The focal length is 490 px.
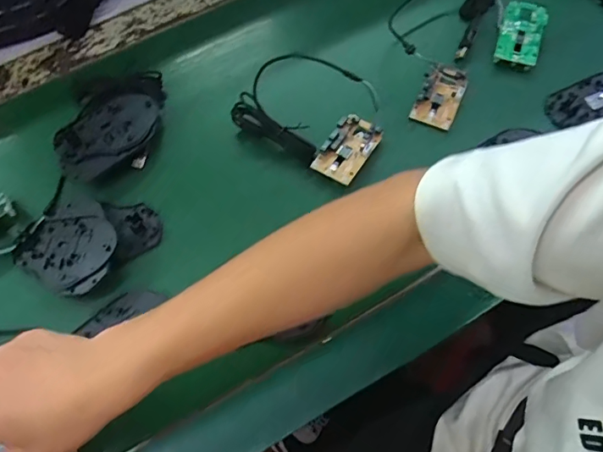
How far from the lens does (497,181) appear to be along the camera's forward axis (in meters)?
0.277

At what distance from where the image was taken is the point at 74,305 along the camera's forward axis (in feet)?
1.508

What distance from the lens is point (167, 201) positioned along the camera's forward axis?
1.662 ft

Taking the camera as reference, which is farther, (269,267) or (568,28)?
(568,28)

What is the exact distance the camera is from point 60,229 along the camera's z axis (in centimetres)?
48.5

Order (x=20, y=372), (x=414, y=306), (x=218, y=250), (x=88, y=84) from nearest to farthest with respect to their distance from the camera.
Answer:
(x=20, y=372), (x=414, y=306), (x=218, y=250), (x=88, y=84)

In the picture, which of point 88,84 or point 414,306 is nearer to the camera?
point 414,306

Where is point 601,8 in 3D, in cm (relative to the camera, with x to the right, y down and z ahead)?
(34.4, -25.0, 55.7)

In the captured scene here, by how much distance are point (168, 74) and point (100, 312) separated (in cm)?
28.4

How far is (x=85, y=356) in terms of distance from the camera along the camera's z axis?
334 millimetres

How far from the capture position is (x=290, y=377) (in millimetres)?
441

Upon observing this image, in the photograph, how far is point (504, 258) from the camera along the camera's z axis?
0.284m

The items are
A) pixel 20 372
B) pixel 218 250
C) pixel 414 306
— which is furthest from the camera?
pixel 218 250

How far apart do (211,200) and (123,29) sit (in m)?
0.259

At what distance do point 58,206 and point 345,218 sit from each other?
0.332 metres

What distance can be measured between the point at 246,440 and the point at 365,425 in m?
0.233

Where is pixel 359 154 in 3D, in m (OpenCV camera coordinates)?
(0.060, -0.074, 0.500)

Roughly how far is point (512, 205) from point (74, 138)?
437 millimetres

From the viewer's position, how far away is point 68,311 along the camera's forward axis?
46.0 centimetres

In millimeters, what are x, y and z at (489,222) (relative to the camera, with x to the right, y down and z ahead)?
(109, -2, 282)

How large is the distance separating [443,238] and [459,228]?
0.014 m

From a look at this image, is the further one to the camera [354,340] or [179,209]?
[179,209]

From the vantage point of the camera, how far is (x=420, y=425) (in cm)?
59.7
